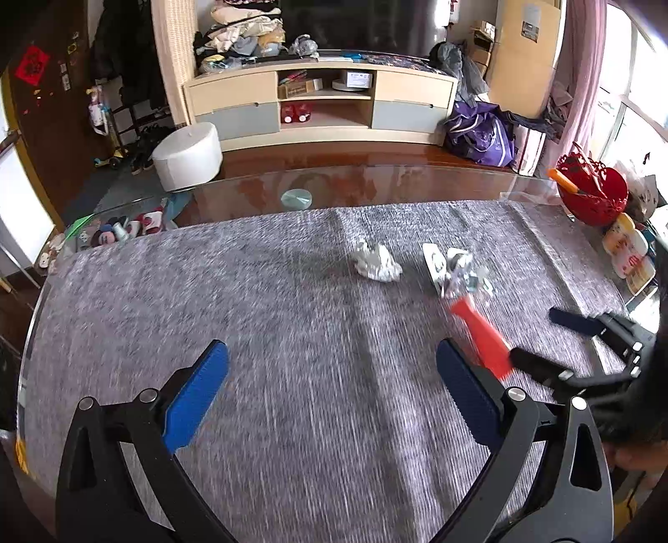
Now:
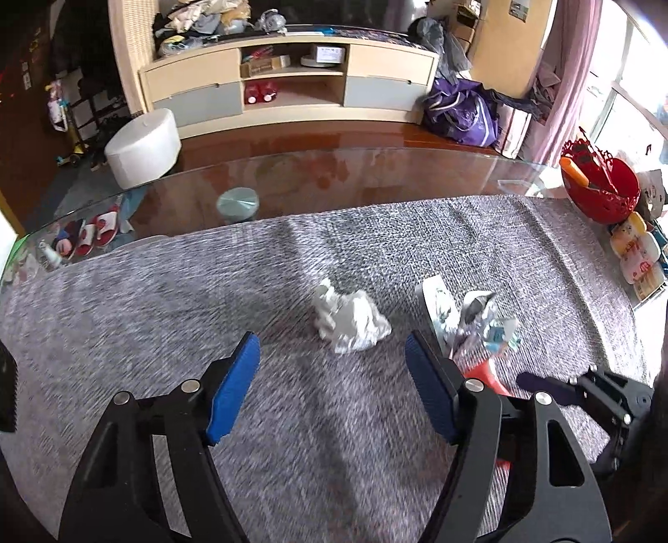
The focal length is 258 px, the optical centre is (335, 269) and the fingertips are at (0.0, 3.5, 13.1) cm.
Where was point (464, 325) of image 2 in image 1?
[450, 272]
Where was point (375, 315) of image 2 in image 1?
[392, 261]
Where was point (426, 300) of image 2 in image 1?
[426, 259]
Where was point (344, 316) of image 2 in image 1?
[373, 256]
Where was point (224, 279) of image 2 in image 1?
[293, 243]
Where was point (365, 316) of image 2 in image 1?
[386, 257]
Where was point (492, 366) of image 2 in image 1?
[471, 300]
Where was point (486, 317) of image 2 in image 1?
[464, 266]
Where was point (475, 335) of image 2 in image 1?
[458, 278]
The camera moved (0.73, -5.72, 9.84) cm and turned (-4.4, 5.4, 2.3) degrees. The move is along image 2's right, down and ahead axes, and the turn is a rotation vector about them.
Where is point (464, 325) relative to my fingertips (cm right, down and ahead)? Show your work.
In image 1: (450, 272)
Lens distortion: too large to triangulate
Estimated depth ≈ 14.7 cm
Right of the camera ≈ 8.2 cm
Down from the camera ≈ 3.6 cm
Offset = (right, down, depth) − fingertips = (8.2, 3.6, 14.7) − (0.0, 3.5, 13.1) = (8.2, 0.1, 1.6) cm
If I closed now, would that point be between the fingertips? no
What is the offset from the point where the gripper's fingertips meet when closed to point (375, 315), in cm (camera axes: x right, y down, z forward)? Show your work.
In image 1: (392, 261)
Lens distortion: small
With the camera's turn undone = (392, 261) rotated by (4.4, -5.4, -2.3) degrees = (366, 240)
Parallax in y = 240 − 315 = -75 px
Pixels from centre = 240 − 269 = -29 px
Depth = (focal length × move down − pixels from centre × move ahead) ÷ parallax = (258 × (-5.72) − (-29) × 9.84) ÷ (-75) = (-1475.76 − (-285.36)) ÷ (-75) = -1190.4 ÷ (-75) = 15.9 cm
Right of the camera = (x − centre x) × depth ÷ focal length = (375 − 335) × 15.9 ÷ 258 = 2.5 cm
Down from the camera = (y − centre y) × depth ÷ focal length = (315 − 269) × 15.9 ÷ 258 = 2.8 cm
Offset = (right, down, depth) − fingertips = (2.5, 2.8, 15.9) − (0.0, 3.5, 13.1) = (2.5, -0.7, 2.8) cm
If I closed now, would that point be between the fingertips? no
